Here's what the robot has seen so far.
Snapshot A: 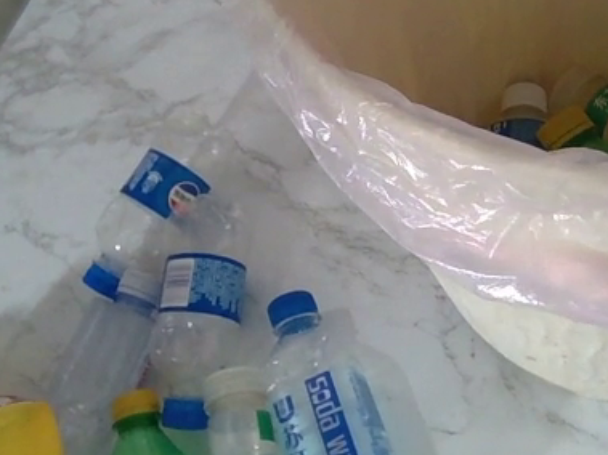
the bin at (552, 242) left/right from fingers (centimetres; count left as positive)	-4
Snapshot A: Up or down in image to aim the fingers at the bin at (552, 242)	up
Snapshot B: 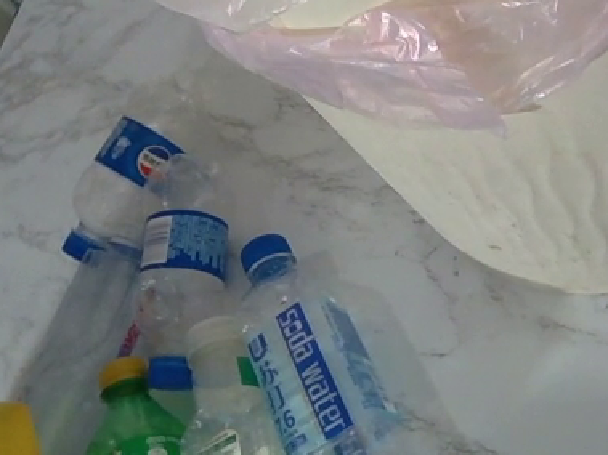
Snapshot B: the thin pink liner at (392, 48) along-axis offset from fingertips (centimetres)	7
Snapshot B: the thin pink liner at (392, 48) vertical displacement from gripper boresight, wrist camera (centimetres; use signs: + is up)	4
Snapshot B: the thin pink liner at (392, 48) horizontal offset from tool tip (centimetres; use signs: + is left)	-1
